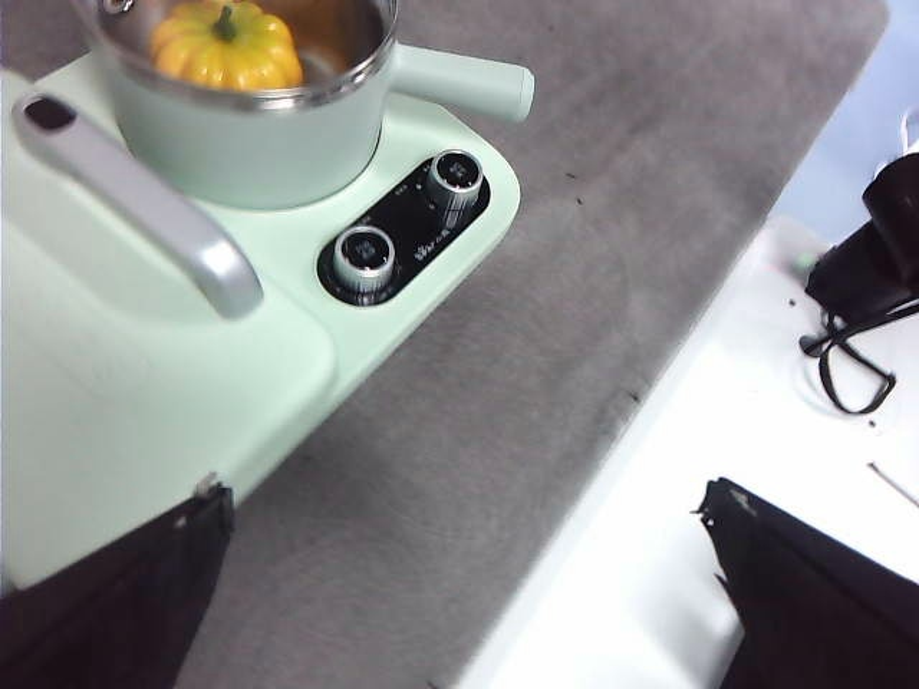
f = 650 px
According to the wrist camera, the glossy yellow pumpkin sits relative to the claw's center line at 10 cm up.
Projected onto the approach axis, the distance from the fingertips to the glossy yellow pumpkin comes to 28 cm.
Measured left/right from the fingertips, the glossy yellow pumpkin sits 13 cm left.
